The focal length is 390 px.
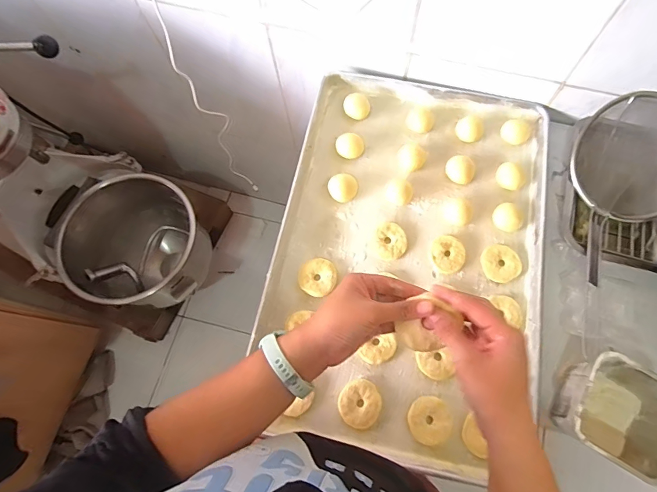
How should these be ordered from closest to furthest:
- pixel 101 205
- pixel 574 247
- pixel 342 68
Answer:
pixel 574 247 < pixel 342 68 < pixel 101 205

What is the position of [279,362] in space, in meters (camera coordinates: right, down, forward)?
(-0.043, 0.103, 0.351)

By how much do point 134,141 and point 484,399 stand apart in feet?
4.198

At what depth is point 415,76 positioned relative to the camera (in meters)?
0.684

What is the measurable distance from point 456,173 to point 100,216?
926 millimetres

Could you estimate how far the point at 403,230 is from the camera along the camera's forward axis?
0.624 m

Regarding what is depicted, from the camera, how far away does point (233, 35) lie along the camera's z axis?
0.712 meters

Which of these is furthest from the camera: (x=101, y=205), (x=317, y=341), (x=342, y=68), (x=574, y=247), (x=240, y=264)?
(x=240, y=264)

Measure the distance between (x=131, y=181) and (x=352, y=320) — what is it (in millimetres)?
926

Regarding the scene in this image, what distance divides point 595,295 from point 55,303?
5.376ft

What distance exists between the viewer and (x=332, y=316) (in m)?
0.358

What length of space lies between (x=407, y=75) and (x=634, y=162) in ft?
1.336

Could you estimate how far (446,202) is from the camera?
63.7cm

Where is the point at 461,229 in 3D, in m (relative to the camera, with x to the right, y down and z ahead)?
(0.215, -0.027, 0.620)

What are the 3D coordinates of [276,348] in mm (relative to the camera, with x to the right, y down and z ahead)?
(-46, 93, 357)

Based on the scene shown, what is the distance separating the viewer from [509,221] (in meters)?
0.601

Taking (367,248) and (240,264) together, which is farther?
(240,264)

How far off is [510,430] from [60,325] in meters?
1.029

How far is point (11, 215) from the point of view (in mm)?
1055

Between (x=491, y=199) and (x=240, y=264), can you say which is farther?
(x=240, y=264)

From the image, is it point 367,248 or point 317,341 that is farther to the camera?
point 367,248

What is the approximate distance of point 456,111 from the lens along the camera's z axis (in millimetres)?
688

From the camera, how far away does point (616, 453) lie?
507mm
